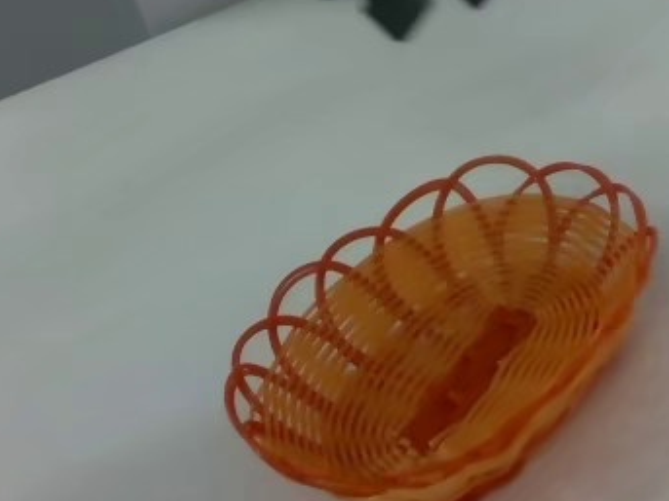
Query: I want the one farther from the camera, point x=147, y=123 or point x=336, y=168.
Result: point x=147, y=123
Query: Is point x=88, y=209 more than 40 centimetres from where the picture was taken? (yes/no)
Result: yes
Query: Which object, point x=521, y=24 or point x=439, y=248, has more distance to the camera?
Result: point x=521, y=24
Query: Would you say point x=354, y=178 lies more than 32 centimetres from where the camera is? (yes/no)
Result: yes
Query: please estimate depth for point x=98, y=14
A rough figure will do. Don't use digits.
Result: one hundred twenty-two centimetres
